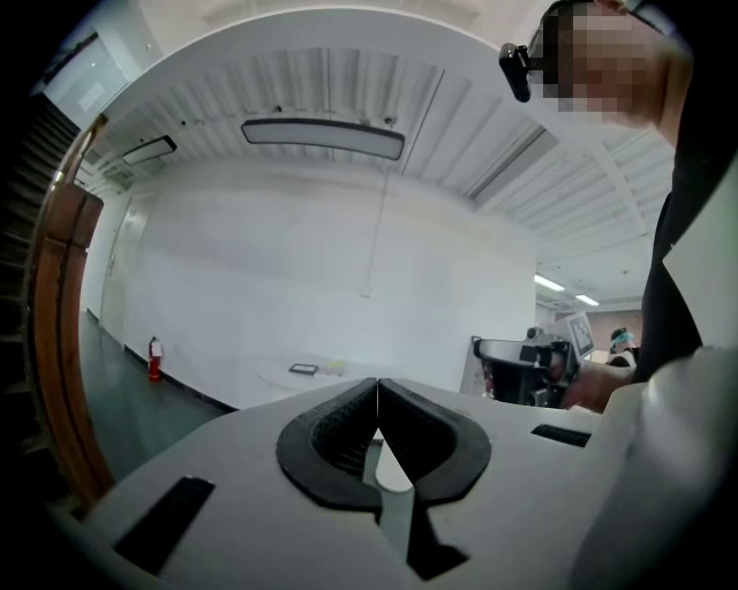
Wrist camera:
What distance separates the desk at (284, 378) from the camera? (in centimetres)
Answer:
81.5
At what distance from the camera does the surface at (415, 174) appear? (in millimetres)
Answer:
1560
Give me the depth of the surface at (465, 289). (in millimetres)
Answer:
1530
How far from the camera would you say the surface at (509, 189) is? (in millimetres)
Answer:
1174
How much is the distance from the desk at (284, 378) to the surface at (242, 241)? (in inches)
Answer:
49.9
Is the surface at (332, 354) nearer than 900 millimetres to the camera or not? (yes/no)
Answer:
No.
